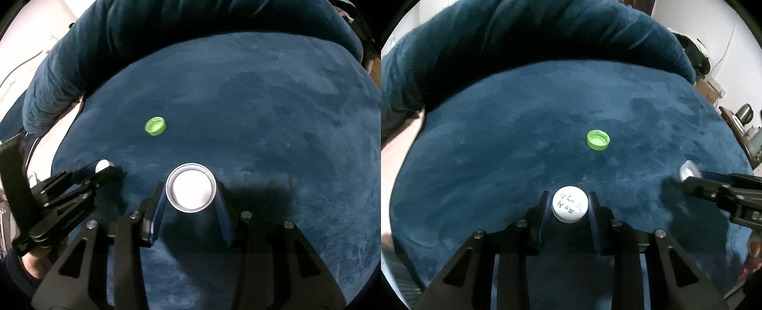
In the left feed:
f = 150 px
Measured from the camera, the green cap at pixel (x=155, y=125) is 21.5 cm away.
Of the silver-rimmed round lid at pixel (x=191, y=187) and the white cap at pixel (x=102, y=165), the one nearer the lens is the silver-rimmed round lid.
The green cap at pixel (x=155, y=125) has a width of 3.3 cm.
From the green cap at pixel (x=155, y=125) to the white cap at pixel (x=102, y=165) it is 9.8 cm.
